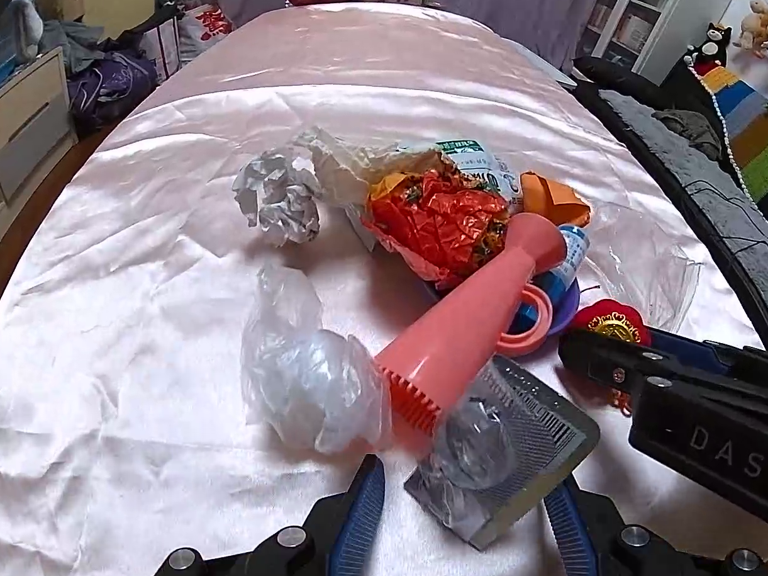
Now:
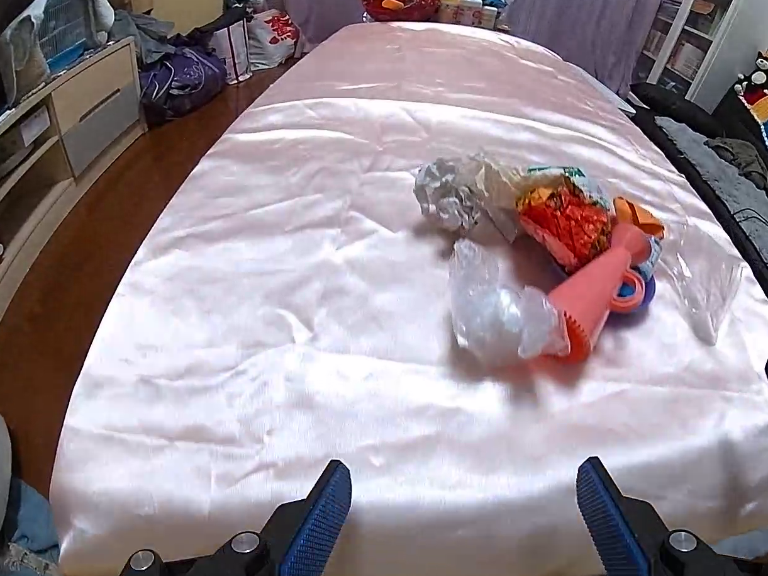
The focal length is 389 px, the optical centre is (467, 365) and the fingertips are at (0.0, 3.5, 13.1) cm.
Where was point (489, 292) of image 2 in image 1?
[290, 344]
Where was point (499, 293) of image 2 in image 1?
[308, 344]
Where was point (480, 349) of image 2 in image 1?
[280, 430]
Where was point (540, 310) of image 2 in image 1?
[339, 377]
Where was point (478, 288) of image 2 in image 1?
[277, 339]
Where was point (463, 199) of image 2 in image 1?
[291, 202]
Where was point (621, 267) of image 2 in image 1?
[515, 281]
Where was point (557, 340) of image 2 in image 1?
[372, 422]
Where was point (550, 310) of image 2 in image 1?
[350, 377]
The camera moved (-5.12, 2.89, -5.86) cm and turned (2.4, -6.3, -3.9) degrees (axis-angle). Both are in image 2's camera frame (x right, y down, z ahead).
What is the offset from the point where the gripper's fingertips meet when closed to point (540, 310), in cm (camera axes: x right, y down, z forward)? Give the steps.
In image 1: (339, 377)
Lens distortion: small
With the camera's turn undone = (339, 377) rotated by (-2.4, 6.3, 3.9) degrees = (384, 386)
Disparity in x = 384 - 540 = -156 px
Pixels from centre = 384 - 467 = -83 px
Depth = (focal length * move right - pixels from centre * move ahead) / disparity = (389 * (-5.12) - (-83) * (-5.86)) / (-156) = (-1991.68 - 486.38) / (-156) = -2478.06 / (-156) = 15.9 cm
Right of the camera = (x - centre x) * depth / focal length = (540 - 467) * 15.9 / 389 = 3.0 cm
Down from the camera = (y - centre y) * depth / focal length = (310 - 365) * 15.9 / 389 = -2.2 cm
Offset = (right, down, depth) - fingertips = (3.0, -2.2, 15.9) - (0.0, 3.5, 13.1) = (3.0, -5.7, 2.8) cm
Would closing now pinch that exact spot? no
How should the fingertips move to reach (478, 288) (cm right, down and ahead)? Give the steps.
In image 1: (277, 339)
Lens distortion: too large to triangulate
Depth by eye ≈ 16.9 cm
Right of the camera = (x - centre x) * depth / focal length = (478 - 467) * 16.9 / 389 = 0.5 cm
Down from the camera = (y - centre y) * depth / focal length = (288 - 365) * 16.9 / 389 = -3.3 cm
Offset = (right, down, depth) - fingertips = (0.5, -3.3, 16.9) - (0.0, 3.5, 13.1) = (0.5, -6.8, 3.8) cm
Would closing now pinch that exact spot? no
